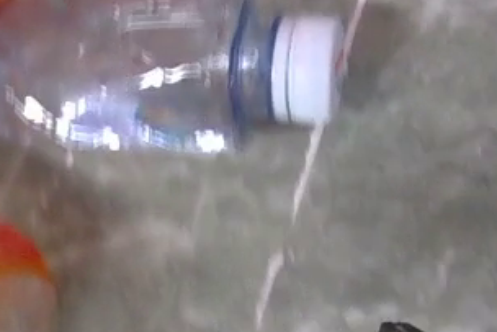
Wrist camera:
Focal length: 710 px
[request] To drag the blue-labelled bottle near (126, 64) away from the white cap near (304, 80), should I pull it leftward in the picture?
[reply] Yes
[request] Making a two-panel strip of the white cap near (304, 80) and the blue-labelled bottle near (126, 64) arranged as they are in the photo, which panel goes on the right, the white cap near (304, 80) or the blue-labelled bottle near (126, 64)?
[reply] The white cap
